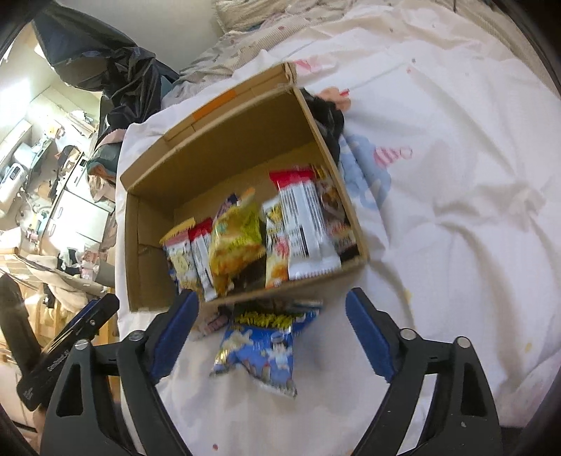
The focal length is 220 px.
the white sheet at pixel (456, 210) camera range - 6.5 inches
range to the white-and-pink packet at pixel (214, 321) - 10.0 inches
the blue-and-white snack bag at pixel (263, 347) observed depth - 6.7 inches
line length the white sheet at pixel (456, 210) to the open cardboard box at pixel (228, 140) - 10.7 inches
closer to viewer point (213, 113) vs point (211, 287) - point (211, 287)
point (199, 56) to point (145, 137) depth separation - 15.4 inches
